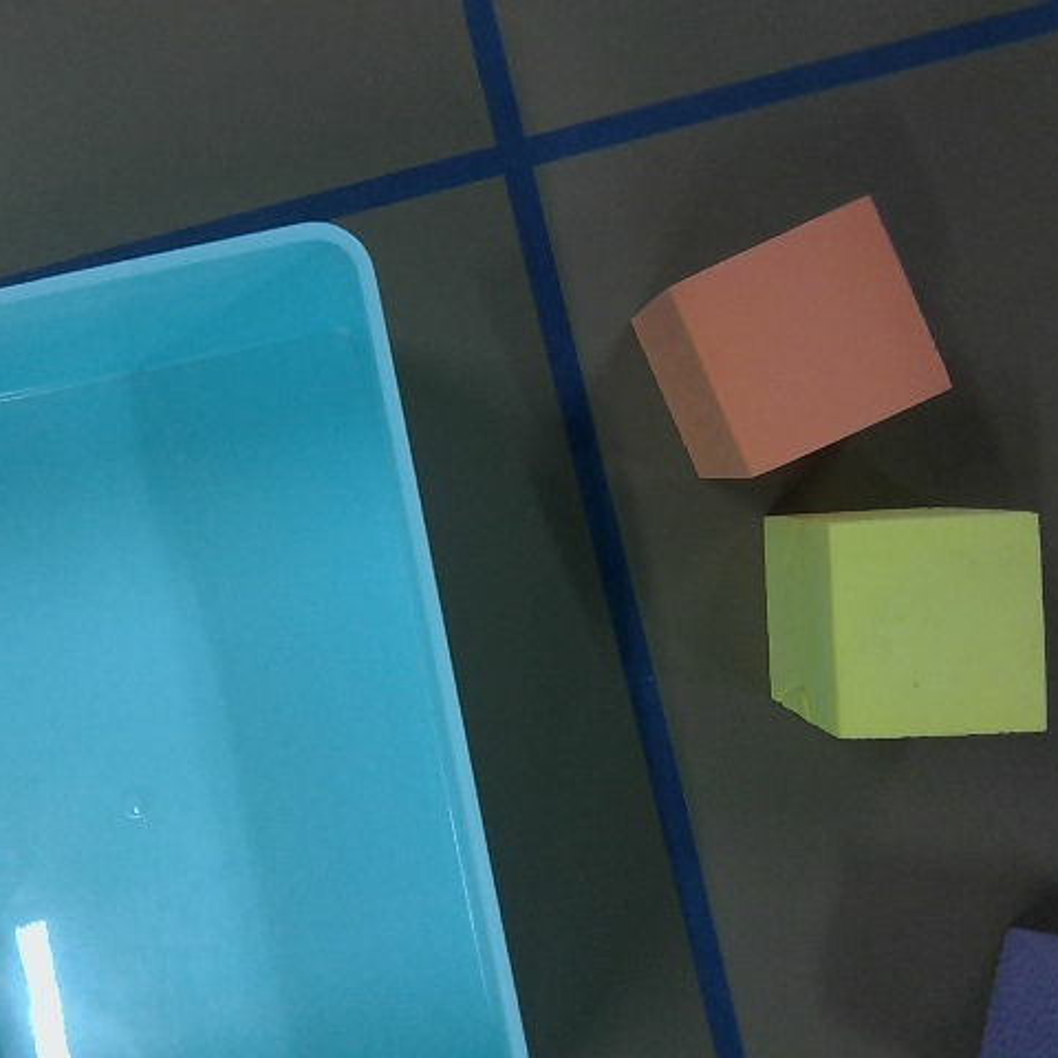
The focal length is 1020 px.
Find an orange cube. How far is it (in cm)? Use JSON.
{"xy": [794, 342], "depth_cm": 29.3}
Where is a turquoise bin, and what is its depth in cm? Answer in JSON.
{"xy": [69, 737], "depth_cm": 36.2}
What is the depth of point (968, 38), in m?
0.34
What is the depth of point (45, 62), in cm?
35.2
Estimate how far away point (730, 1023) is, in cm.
36.2
